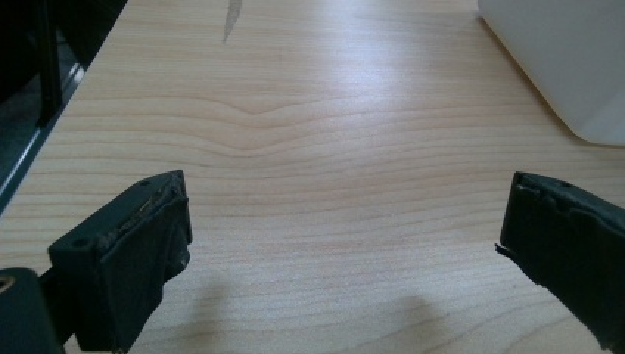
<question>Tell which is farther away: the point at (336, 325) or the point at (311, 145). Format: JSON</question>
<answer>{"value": "point at (311, 145)"}</answer>
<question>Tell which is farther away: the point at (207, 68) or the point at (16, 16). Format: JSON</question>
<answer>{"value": "point at (16, 16)"}</answer>
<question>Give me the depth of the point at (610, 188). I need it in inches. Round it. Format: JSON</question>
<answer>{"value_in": 6}</answer>
